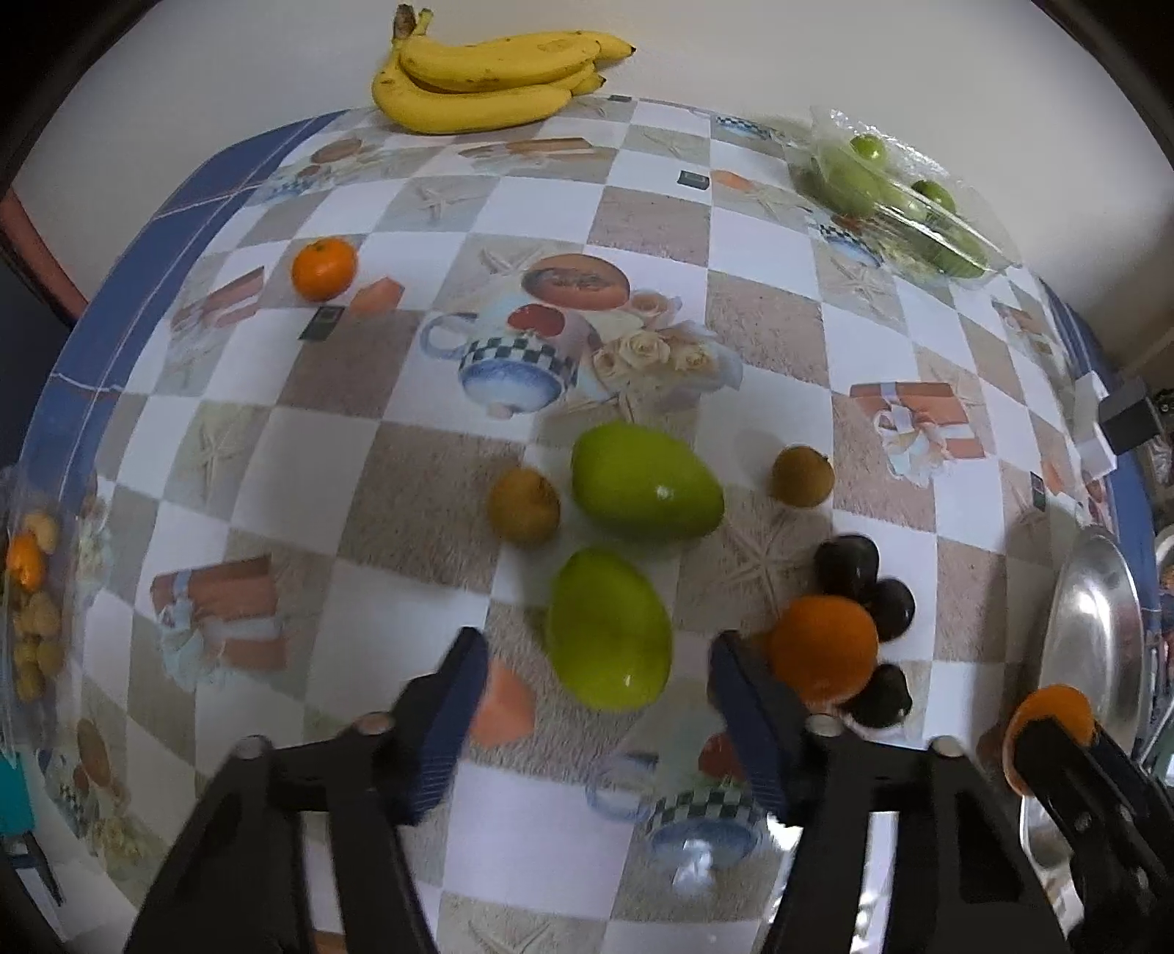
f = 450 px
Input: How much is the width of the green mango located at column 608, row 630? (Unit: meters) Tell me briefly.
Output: 0.039 metres, roughly.
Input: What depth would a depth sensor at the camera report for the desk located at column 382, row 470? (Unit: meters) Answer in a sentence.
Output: I'd estimate 0.171 metres.
